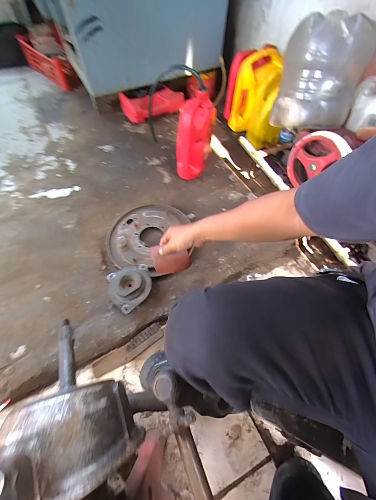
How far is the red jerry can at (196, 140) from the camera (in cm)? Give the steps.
Edge pixels: (202, 90), (184, 180)
Real size: about 36.1 cm
Size in the image = sqrt((202 - 184)^2 + (180 - 90)^2) = 92 px
Focal length: about 230 px
Distance from the camera = focal length * real size / size in the image = 230 * 36.1 / 92 = 90.2 cm
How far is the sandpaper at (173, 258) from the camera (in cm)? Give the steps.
Edge pixels: (151, 258), (190, 259)
Real size: about 10.1 cm
Size in the image = sqrt((190 - 151)^2 + (259 - 258)^2) = 39 px
Distance from the camera = focal length * real size / size in the image = 230 * 10.1 / 39 = 59.6 cm
